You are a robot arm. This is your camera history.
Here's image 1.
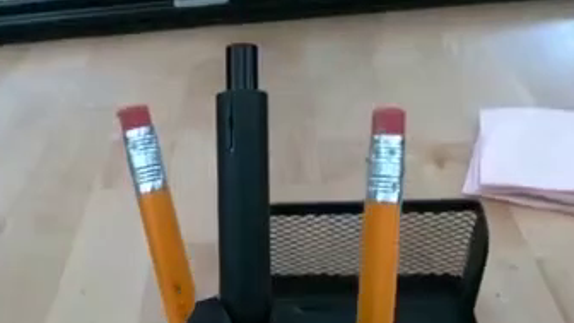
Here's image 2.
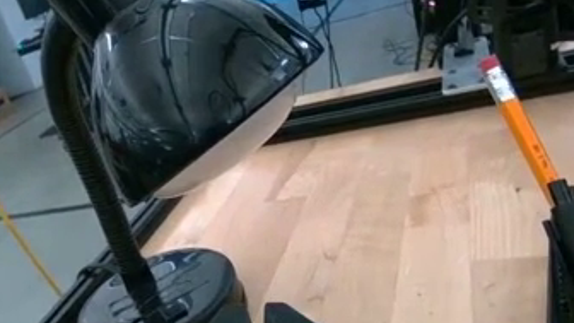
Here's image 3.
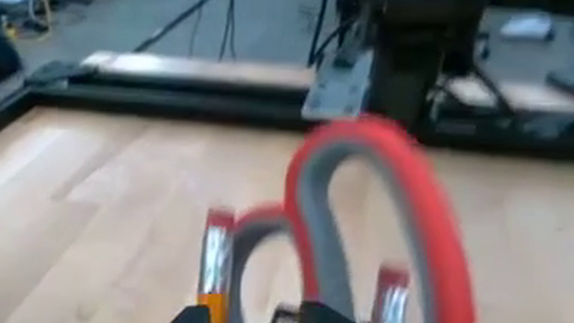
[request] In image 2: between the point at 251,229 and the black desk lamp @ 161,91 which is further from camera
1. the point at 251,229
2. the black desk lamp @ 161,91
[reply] 1
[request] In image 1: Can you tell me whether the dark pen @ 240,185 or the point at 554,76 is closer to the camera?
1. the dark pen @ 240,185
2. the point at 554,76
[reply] 1
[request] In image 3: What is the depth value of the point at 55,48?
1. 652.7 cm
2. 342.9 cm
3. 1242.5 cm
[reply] 2
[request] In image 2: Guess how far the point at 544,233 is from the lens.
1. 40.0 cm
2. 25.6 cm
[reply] 1
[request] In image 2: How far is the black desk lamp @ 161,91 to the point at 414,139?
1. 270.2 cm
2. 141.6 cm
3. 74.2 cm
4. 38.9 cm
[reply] 4
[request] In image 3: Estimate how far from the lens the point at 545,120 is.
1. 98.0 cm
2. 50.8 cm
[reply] 2
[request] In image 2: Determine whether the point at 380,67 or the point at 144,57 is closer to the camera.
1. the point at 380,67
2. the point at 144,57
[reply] 2
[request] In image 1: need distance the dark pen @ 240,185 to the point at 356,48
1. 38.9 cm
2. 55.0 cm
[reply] 1
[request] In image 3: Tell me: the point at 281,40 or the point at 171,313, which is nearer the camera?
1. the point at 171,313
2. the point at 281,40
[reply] 1
